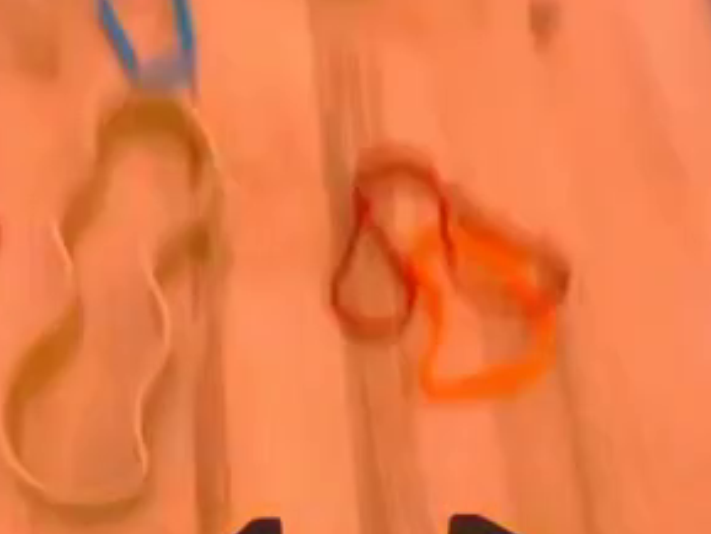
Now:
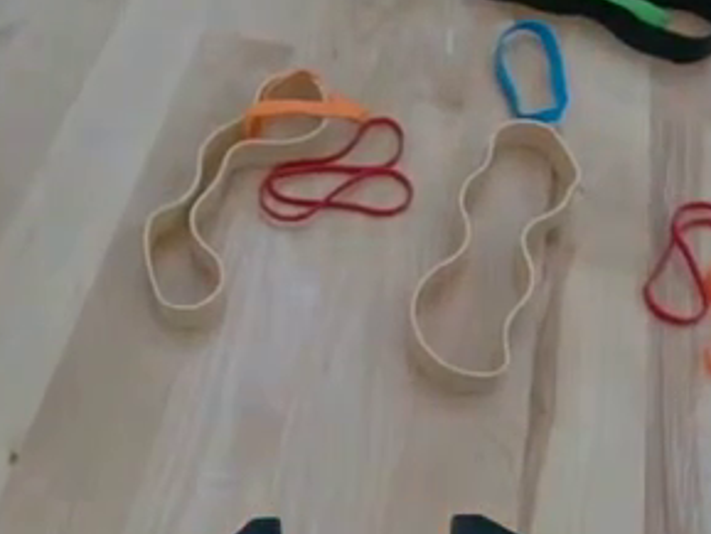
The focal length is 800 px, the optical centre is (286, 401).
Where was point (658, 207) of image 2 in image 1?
[334, 172]
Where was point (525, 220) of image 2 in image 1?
[153, 234]
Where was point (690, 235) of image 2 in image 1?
[379, 203]
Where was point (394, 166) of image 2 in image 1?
out of view
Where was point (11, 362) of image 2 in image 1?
out of view
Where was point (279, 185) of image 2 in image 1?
out of view
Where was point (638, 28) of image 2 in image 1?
out of view
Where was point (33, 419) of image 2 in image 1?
out of view
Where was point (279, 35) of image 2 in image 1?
out of view
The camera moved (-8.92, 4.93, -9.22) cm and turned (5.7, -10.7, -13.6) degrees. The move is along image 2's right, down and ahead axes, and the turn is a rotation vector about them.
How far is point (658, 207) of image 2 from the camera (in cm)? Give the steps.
Match in image 1: (334, 172)
Lens distortion: small
With the camera's turn undone = (334, 172) rotated by (-5.7, 10.7, 13.6) degrees = (528, 285)
Parallax in x = 528 - 658 = -130 px
Pixels from centre = 528 - 286 = 242 px
Depth = (focal length * move right - pixels from centre * move ahead) / parallax = (800 * (-8.92) - 242 * (-9.22)) / (-130) = (-7136 - (-2231.24)) / (-130) = -4904.76 / (-130) = 37.7 cm
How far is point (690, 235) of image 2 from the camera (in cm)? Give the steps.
Match in image 1: (379, 203)
Lens distortion: small
With the camera's turn undone = (379, 203) rotated by (-5.7, 10.7, 13.6) degrees = (568, 324)
Parallax in x = 568 - 690 = -122 px
Pixels from centre = 568 - 286 = 282 px
Depth = (focal length * move right - pixels from centre * move ahead) / parallax = (800 * (-8.92) - 282 * (-9.22)) / (-122) = (-7136 - (-2600.04)) / (-122) = -4535.96 / (-122) = 37.2 cm
